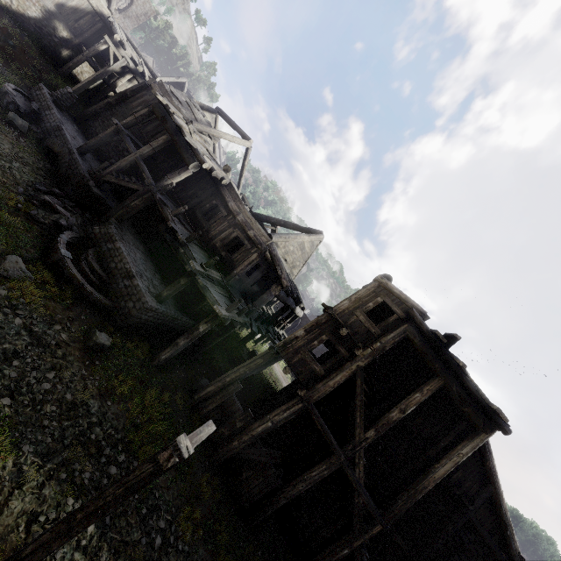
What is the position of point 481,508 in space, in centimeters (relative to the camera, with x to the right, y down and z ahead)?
(816, 926, 1138)

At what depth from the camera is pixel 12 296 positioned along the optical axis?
8.12m

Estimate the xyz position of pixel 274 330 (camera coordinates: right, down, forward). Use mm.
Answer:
(-407, 3597, 20016)

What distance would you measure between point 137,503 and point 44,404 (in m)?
3.57

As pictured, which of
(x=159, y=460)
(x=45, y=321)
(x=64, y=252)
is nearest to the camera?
(x=159, y=460)

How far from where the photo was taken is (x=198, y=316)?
15641 mm

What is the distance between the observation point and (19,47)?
57.6ft

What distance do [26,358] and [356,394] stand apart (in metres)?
10.5

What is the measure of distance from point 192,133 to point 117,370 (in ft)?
34.5

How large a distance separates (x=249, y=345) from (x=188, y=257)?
1040 cm

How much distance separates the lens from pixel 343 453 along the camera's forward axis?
33.9 feet

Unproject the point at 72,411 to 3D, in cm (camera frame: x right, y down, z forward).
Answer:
(-561, 353, 756)

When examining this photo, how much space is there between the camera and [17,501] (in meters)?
5.65

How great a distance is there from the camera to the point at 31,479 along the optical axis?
19.8ft

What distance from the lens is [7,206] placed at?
1014 centimetres

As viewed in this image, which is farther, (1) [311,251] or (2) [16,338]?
(1) [311,251]

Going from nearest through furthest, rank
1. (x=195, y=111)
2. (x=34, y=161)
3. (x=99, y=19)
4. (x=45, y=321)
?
(x=45, y=321), (x=34, y=161), (x=195, y=111), (x=99, y=19)

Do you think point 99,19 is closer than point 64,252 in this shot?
No

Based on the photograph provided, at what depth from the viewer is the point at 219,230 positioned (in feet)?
48.3

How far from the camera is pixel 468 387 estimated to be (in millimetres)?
10367

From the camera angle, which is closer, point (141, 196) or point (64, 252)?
point (64, 252)

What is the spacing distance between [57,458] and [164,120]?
14.5 m

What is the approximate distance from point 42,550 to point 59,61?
1152 inches
